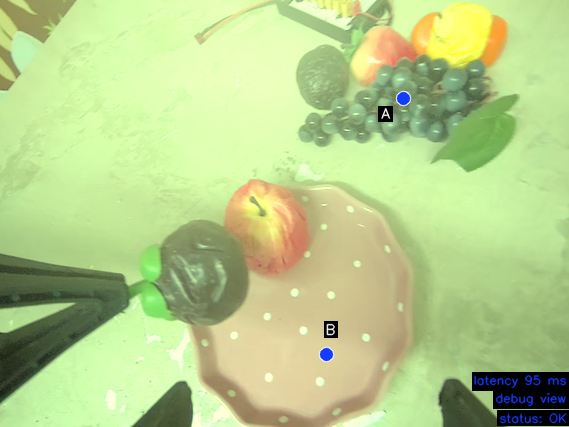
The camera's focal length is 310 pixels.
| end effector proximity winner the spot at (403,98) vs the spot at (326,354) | spot at (326,354) |
